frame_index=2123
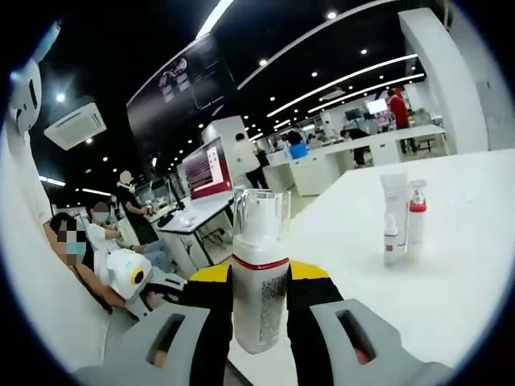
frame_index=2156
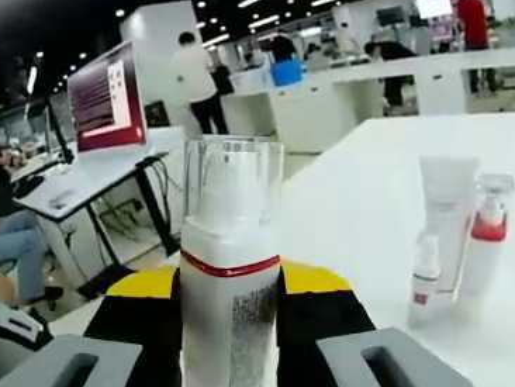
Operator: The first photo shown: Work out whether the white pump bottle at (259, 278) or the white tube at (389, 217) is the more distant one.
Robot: the white tube
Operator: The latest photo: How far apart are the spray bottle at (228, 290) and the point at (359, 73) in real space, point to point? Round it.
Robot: 302 centimeters
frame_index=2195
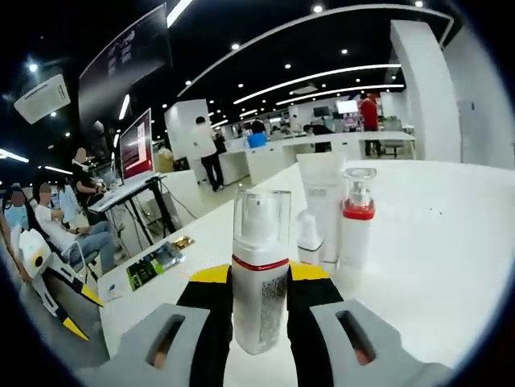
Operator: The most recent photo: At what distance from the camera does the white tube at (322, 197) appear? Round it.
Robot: 19 centimeters
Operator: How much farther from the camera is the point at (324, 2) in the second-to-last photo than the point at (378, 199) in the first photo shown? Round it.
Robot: 418 centimeters
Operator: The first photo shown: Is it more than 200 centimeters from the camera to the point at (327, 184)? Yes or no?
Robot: yes
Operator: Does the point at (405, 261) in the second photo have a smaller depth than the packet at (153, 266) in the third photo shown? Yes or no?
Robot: no
